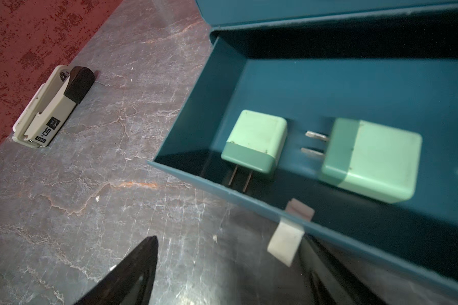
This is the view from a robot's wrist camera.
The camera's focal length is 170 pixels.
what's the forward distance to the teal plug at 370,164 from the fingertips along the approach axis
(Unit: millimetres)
23 millimetres
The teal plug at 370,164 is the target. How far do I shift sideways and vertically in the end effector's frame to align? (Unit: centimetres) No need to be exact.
Right: 8 centimetres, then up: 4 centimetres
